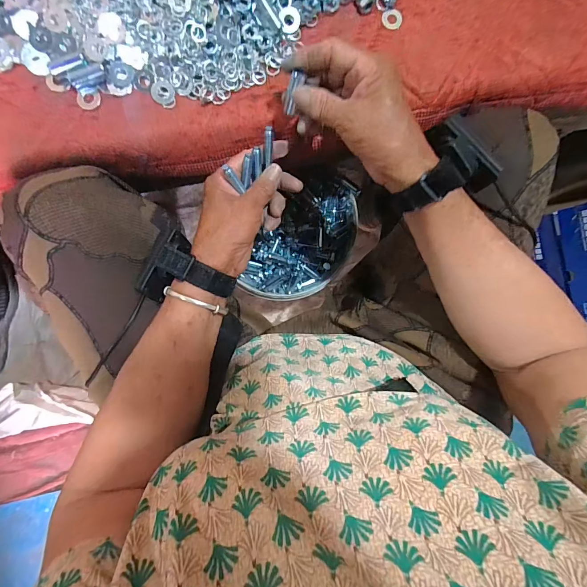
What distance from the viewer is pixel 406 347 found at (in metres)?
0.403

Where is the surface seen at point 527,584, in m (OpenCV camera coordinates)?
(0.115, 0.144, 0.169)

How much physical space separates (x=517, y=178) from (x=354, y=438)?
28.9cm

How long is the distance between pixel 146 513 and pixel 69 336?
18.1 centimetres

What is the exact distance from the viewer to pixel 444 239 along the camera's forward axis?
30.8 cm

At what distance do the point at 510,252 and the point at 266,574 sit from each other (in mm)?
306

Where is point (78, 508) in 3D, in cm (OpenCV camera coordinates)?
(-17.4, 17.4, 27.7)

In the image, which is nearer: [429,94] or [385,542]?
[385,542]

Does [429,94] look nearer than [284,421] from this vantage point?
No

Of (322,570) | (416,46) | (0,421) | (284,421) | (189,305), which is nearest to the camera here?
(322,570)

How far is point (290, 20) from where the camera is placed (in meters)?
0.340

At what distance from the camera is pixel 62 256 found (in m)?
0.294

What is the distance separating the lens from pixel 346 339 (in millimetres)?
403

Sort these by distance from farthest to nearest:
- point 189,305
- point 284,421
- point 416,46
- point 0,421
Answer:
point 0,421, point 416,46, point 189,305, point 284,421

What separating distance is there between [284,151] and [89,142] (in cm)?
18.8

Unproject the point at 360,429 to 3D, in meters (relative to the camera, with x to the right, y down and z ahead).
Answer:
(0.051, 0.104, 0.260)

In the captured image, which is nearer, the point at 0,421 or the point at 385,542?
the point at 385,542

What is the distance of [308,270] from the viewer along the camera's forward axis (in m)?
0.600

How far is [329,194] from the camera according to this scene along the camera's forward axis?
571 mm

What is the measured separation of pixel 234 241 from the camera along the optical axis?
1.028 ft

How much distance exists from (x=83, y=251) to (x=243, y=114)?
0.200 m

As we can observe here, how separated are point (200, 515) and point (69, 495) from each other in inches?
5.89

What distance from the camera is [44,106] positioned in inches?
12.68
